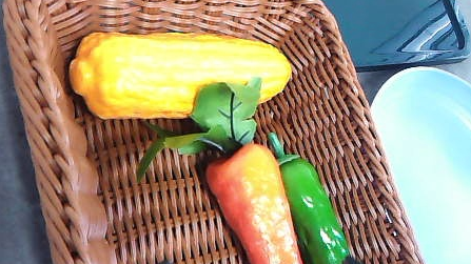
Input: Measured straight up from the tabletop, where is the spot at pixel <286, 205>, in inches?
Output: around 1.6 inches
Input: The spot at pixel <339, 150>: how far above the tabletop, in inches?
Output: around 1.7 inches
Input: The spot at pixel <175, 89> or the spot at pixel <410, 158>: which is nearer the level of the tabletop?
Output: the spot at pixel <410, 158>
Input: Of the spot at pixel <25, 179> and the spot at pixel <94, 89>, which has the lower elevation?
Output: the spot at pixel <25, 179>
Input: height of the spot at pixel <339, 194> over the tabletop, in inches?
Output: around 1.3 inches
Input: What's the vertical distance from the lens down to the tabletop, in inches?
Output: around 10.3 inches
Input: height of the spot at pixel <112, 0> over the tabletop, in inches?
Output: around 2.0 inches
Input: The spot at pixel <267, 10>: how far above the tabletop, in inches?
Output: around 2.0 inches
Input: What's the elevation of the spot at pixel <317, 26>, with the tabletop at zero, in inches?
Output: around 2.3 inches
